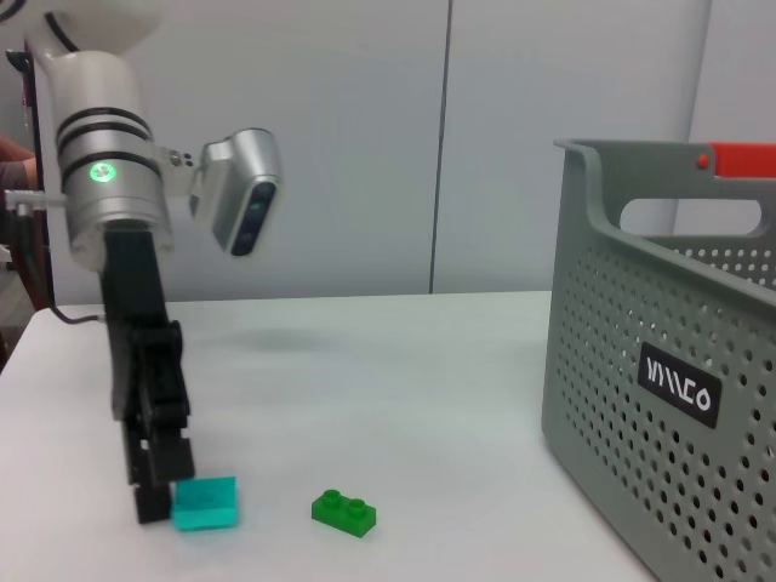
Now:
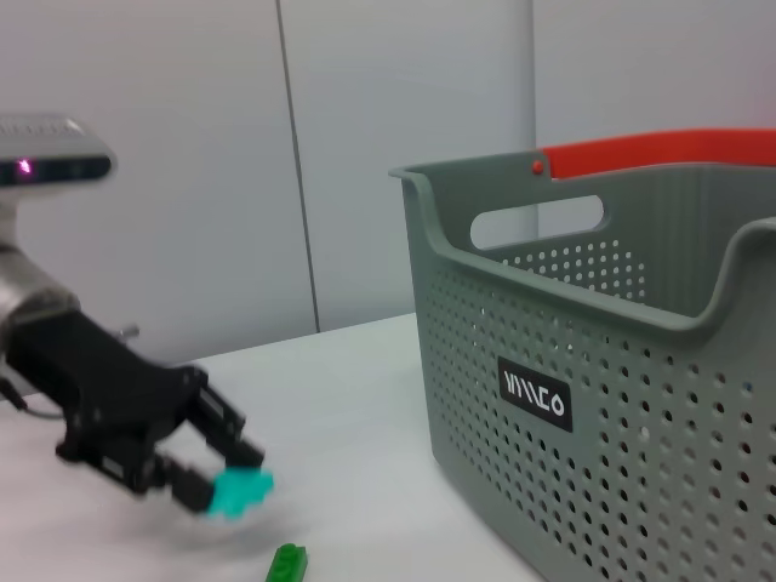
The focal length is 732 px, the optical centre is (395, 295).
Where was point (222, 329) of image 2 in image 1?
[342, 274]
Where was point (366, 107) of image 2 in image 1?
[521, 78]
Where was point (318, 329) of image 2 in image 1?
[431, 290]
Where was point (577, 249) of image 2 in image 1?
[727, 252]
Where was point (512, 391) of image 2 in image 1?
[652, 378]
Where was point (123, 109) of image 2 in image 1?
[289, 47]
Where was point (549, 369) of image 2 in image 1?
[702, 362]
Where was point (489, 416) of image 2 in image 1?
[618, 400]
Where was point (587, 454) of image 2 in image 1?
[726, 453]
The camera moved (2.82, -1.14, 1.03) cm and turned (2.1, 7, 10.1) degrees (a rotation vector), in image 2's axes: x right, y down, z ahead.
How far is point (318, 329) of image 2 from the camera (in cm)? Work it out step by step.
Match in image 1: (431, 290)
Lens distortion: small
Corrected for the turn = (431, 290) rotated by (-2.1, -7, -10.1) degrees = (343, 318)
Parallax in x = 343 − 318 = 25 px
Pixels from centre = 343 − 395 = -52 px
Depth = (focal length × move right − pixels from centre × move ahead) / parallax = (732 × 2.82 − (-52) × 1.03) / 25 = (2064.24 − (-53.56)) / 25 = 2117.8 / 25 = 84.7 cm
